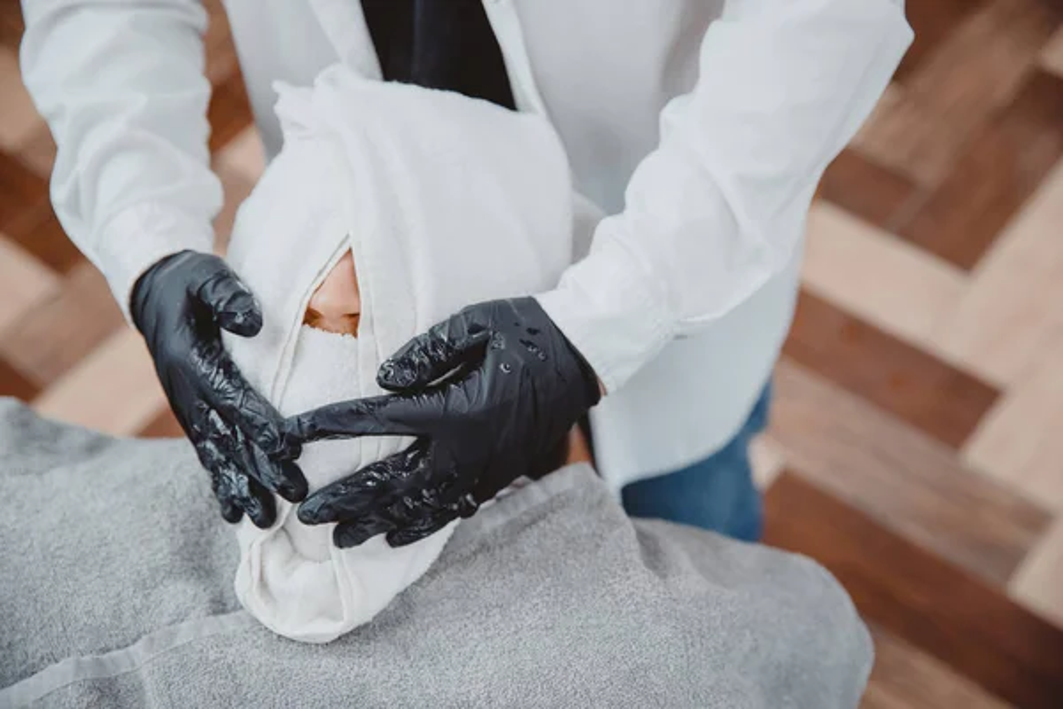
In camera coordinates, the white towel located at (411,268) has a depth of 86.4 centimetres.
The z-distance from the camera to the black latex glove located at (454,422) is 85.1 centimetres.
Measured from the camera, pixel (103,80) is 98.5 centimetres away.
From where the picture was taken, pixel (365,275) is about 84.8 centimetres away.
